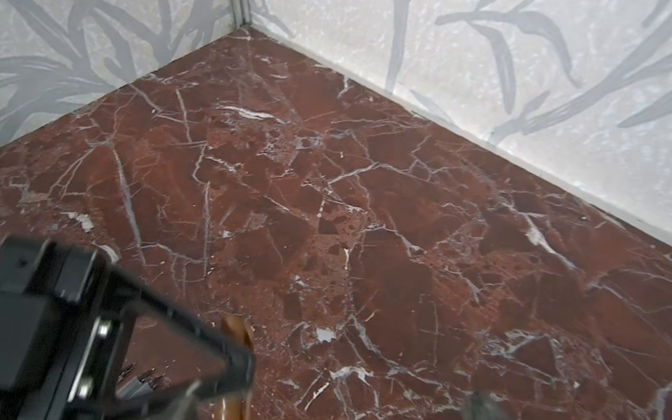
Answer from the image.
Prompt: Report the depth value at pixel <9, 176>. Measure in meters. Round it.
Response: ~0.51 m.

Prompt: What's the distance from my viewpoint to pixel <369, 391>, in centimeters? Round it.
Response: ~37 cm.

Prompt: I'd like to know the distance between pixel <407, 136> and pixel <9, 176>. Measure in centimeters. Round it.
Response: ~58 cm.

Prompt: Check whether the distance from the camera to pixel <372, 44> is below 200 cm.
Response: Yes.

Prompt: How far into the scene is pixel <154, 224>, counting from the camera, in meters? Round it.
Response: ~0.47 m.

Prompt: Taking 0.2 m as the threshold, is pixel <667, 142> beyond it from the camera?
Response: Yes.

